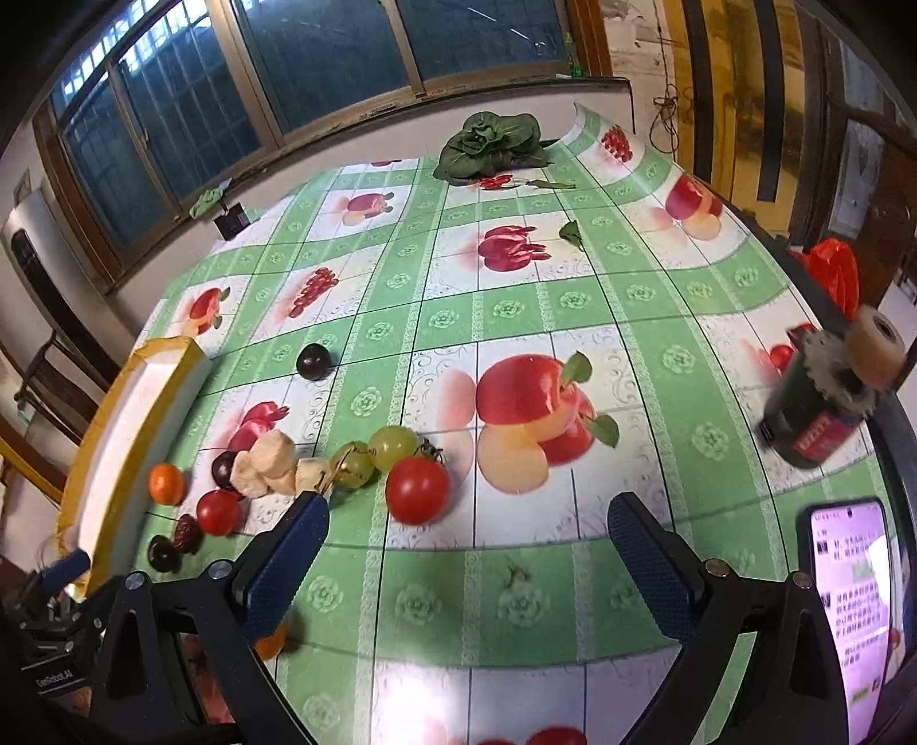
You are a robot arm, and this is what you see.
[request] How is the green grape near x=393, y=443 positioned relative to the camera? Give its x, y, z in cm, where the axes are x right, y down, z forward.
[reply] (-3.8, 2.5, 17.5)
